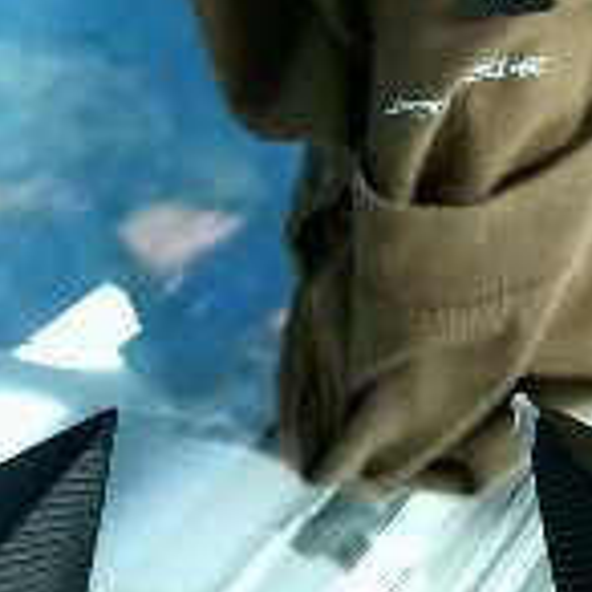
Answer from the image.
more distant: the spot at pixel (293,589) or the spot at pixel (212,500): the spot at pixel (293,589)
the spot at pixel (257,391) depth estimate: 280 mm
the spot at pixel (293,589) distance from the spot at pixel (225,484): 70 mm
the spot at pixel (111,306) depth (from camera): 228 mm
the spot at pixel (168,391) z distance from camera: 252 mm
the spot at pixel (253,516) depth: 299 mm
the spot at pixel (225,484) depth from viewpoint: 284 mm
